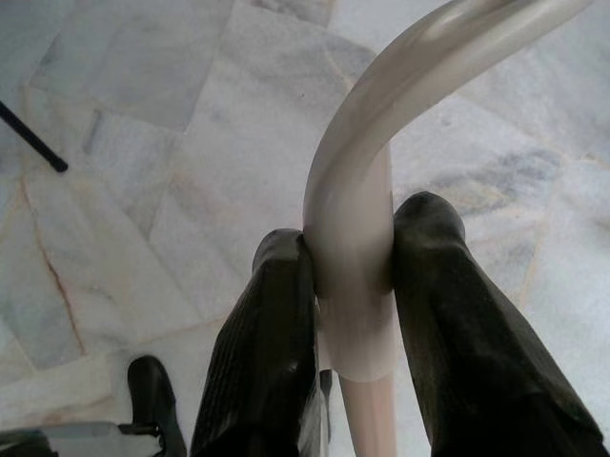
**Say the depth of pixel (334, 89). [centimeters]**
approx. 70.6 centimeters

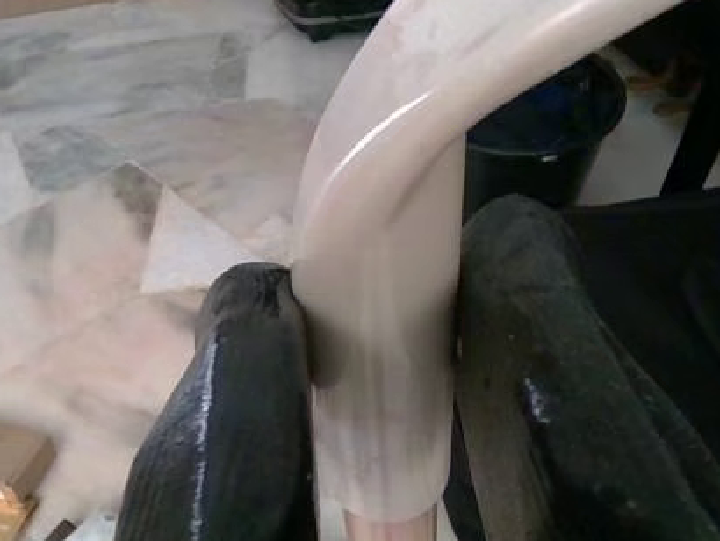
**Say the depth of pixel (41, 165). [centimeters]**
approx. 130.9 centimeters

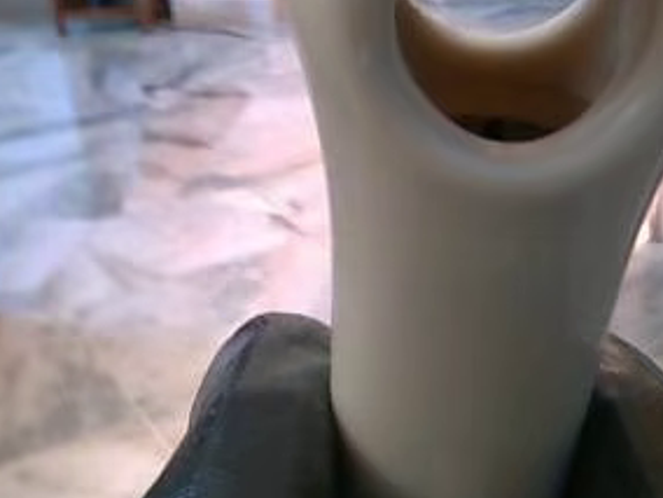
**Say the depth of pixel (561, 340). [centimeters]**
approx. 7.0 centimeters

